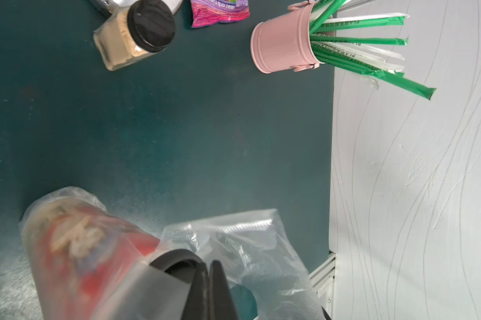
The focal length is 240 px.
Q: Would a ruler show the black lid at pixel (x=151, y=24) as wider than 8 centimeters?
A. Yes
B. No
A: B
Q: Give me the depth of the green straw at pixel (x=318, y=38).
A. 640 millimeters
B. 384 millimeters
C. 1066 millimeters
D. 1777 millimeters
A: B
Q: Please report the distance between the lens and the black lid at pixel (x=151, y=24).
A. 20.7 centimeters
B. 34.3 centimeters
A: A
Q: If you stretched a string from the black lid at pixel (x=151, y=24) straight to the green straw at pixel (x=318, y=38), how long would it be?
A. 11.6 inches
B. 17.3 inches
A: A
